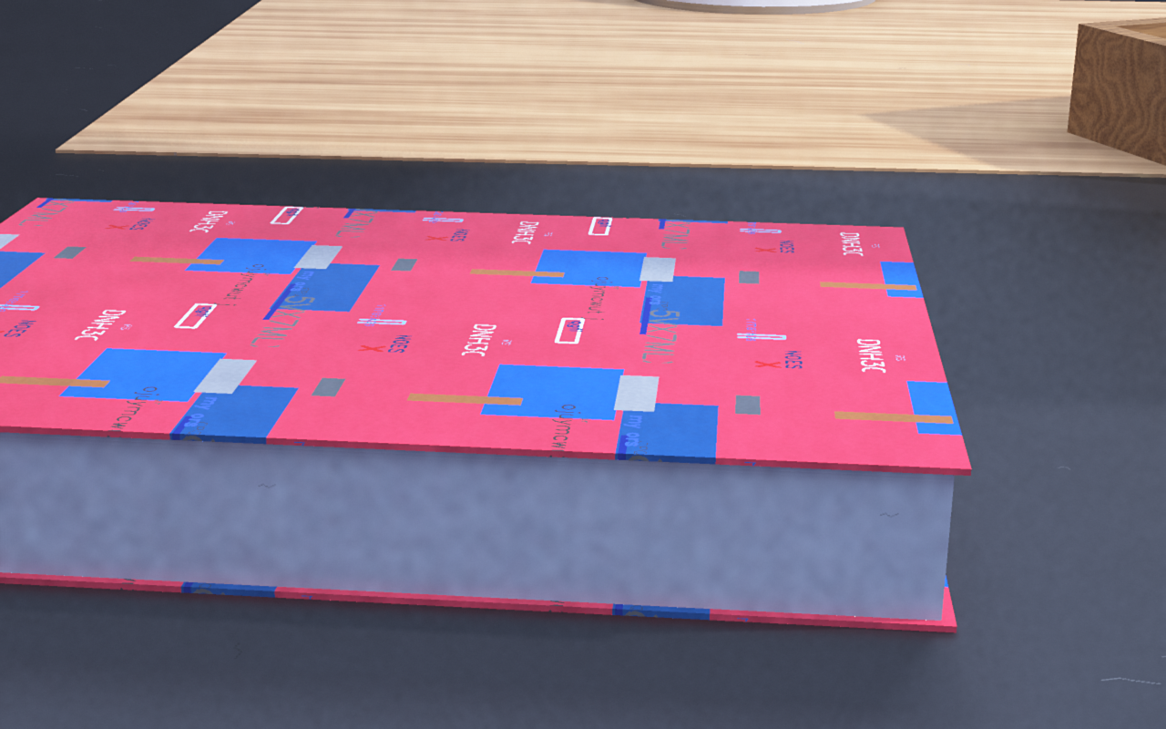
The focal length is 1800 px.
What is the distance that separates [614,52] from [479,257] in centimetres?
34.4

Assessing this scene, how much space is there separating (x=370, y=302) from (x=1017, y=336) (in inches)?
5.61

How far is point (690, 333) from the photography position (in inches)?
11.76

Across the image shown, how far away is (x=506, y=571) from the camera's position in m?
0.261

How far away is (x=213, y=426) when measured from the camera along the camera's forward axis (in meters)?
0.259

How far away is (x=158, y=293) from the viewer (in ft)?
1.036

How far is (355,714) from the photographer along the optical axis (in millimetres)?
234

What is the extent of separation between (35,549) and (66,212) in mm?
116

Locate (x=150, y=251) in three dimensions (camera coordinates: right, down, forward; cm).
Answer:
(-8.1, -2.1, 33.9)

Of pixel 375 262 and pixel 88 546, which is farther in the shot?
pixel 375 262

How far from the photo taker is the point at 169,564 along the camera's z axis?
265mm

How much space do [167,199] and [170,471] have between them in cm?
22.4

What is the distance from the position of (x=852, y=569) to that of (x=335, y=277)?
117mm

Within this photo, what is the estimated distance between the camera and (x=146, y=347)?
0.950 ft

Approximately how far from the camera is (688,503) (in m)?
0.255

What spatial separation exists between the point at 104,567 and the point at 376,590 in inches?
1.60

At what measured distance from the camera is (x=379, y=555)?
0.859 ft

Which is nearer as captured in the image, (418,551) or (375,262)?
(418,551)

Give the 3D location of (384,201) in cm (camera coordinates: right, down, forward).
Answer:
(-5.2, -4.2, 47.1)

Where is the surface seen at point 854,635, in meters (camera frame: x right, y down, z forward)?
(0.038, 0.038, 0.255)
